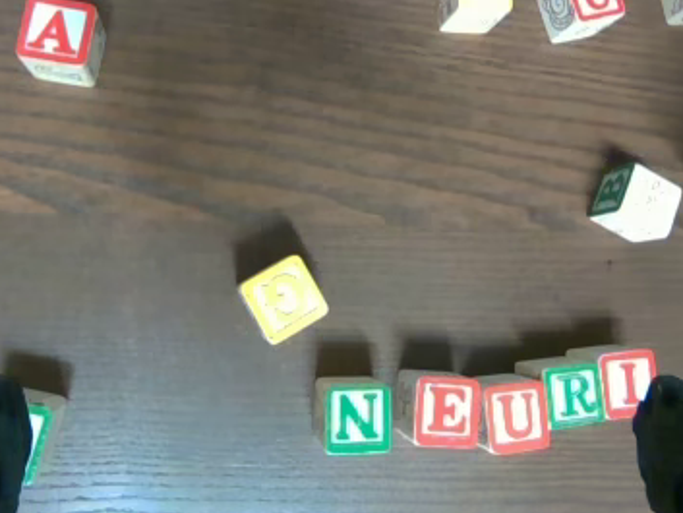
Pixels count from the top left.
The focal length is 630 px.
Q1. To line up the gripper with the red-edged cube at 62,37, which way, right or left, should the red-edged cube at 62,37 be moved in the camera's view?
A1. Right.

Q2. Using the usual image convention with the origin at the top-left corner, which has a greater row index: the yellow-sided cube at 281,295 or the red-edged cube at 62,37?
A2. The yellow-sided cube.

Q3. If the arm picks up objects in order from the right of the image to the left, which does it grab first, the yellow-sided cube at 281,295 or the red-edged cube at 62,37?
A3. The yellow-sided cube.

